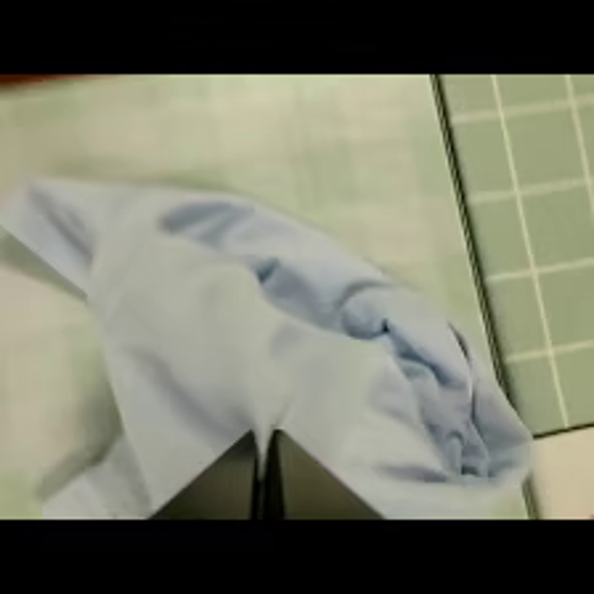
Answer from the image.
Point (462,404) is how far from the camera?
14.8 in.
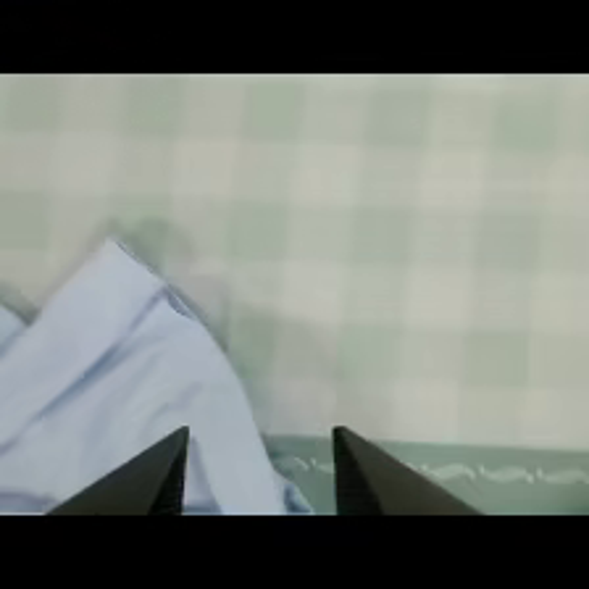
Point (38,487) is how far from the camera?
15.9 in.
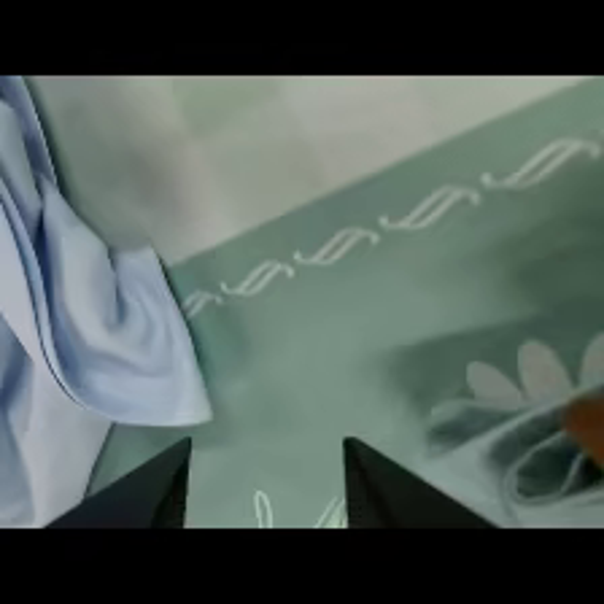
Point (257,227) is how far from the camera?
9.3 in.
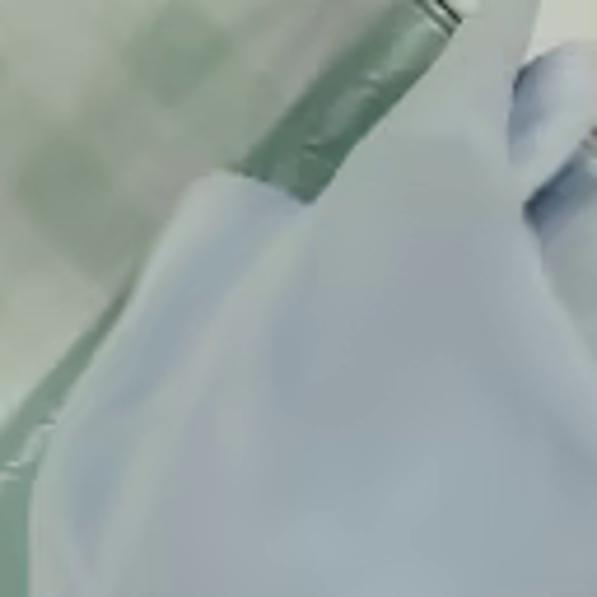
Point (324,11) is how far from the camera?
19.8 in.
